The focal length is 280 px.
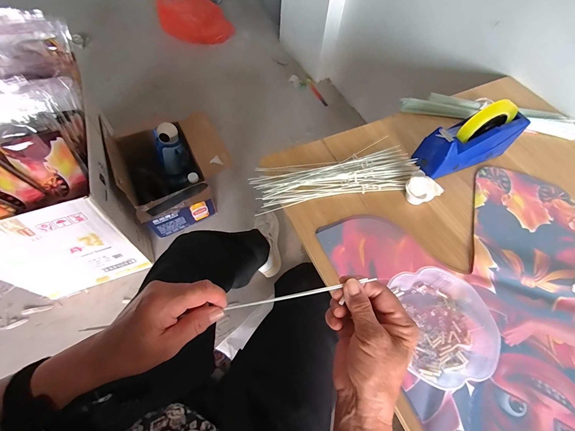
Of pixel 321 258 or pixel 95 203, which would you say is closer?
pixel 321 258

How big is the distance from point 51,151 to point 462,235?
0.869m

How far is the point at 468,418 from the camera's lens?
14.89 inches

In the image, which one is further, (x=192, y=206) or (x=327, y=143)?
(x=192, y=206)

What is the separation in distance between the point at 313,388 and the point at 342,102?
141.3 centimetres

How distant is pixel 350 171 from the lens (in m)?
0.563

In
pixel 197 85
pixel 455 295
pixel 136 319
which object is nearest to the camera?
pixel 136 319

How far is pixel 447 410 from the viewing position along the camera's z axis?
37.6 centimetres

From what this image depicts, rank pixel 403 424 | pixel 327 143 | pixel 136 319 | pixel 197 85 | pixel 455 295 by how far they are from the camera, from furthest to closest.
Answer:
1. pixel 197 85
2. pixel 327 143
3. pixel 455 295
4. pixel 403 424
5. pixel 136 319

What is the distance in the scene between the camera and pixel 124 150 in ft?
3.115

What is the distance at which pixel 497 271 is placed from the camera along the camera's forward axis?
482mm

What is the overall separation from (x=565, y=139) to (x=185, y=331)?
3.013ft

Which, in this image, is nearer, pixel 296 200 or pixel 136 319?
pixel 136 319

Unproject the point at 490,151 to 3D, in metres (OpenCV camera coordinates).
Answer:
(0.425, -0.133, 0.580)

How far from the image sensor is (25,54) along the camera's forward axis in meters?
0.732

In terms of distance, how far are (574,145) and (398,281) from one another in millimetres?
622

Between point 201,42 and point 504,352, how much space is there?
1.927 m

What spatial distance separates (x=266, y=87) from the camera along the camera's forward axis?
4.750 feet

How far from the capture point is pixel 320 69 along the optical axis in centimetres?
151.1

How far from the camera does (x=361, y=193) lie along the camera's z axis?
1.814ft

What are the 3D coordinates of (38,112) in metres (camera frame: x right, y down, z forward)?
(-0.573, -0.237, 0.637)

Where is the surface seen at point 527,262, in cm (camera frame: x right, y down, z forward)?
(42.9, 8.3, 49.4)

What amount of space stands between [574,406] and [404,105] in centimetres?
62.3
